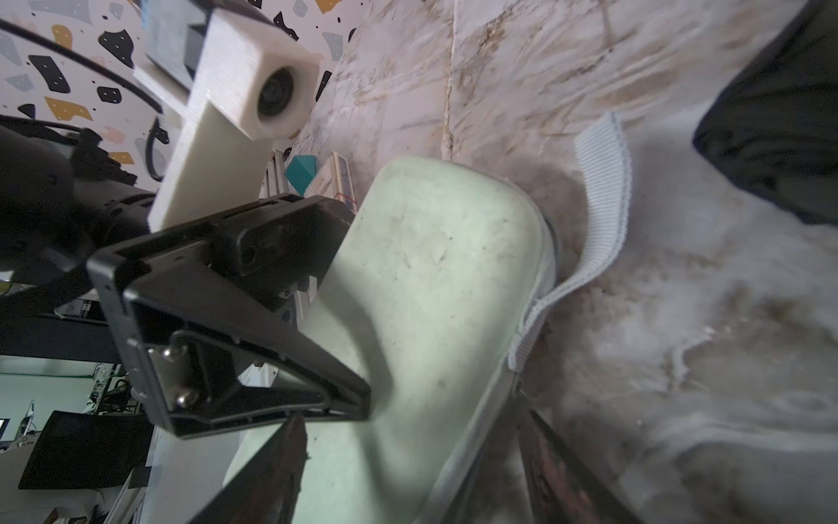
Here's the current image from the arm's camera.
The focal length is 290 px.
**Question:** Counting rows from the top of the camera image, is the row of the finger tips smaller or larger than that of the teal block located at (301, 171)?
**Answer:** The row number is larger for the finger tips.

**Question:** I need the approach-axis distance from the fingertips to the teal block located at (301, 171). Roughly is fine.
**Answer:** The teal block located at (301, 171) is 30 cm ahead.

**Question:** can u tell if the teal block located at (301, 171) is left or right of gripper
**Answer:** From what I can see, left.

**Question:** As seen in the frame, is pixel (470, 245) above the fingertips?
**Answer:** Yes.

